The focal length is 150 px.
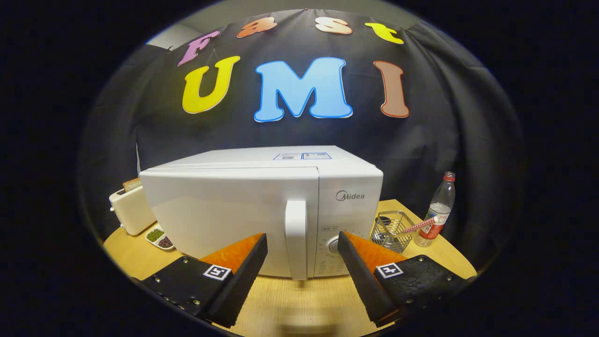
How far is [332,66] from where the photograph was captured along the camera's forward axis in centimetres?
41.4

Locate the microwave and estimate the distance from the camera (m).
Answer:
[262,210], 0.154 m

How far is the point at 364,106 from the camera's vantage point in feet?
1.503

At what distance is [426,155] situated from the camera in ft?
1.430

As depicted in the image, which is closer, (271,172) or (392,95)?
(271,172)

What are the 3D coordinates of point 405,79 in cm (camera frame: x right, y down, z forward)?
(40.1, -43.1, 38.6)

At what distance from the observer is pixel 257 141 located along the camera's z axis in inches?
20.47

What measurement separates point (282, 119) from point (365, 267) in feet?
1.712

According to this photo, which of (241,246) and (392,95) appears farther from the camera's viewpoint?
(392,95)

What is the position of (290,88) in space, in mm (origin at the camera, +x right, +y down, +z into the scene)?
(-45, -346, 457)

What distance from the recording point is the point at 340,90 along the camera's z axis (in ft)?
1.464

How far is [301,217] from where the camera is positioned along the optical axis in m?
0.135

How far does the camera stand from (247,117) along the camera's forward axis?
495mm

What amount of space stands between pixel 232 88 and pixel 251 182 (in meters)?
0.549

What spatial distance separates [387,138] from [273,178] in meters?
0.500

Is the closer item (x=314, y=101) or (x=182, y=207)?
(x=182, y=207)

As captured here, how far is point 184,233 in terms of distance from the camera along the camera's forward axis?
176 millimetres

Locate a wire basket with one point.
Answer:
(392, 230)

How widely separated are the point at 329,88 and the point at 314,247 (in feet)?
1.740
